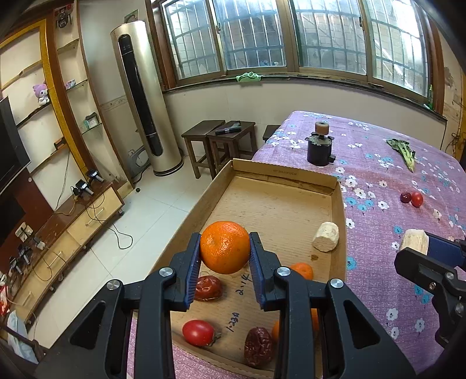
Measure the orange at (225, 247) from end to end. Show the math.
Actual size: about 3.0 cm
Endpoints: (200, 247), (250, 247)
Size in pixels = 250 - 200 = 50 px
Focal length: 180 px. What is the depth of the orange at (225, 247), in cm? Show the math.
Depth = focal length * actual size / size in pixels = 180 * 3.0 / 50 = 10.8 cm
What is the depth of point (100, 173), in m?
1.557
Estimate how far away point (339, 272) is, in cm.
16.0
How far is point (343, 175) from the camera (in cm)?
31.6
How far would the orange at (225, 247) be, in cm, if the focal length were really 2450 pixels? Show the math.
Depth = focal length * actual size / size in pixels = 2450 * 3.0 / 50 = 147.0 cm
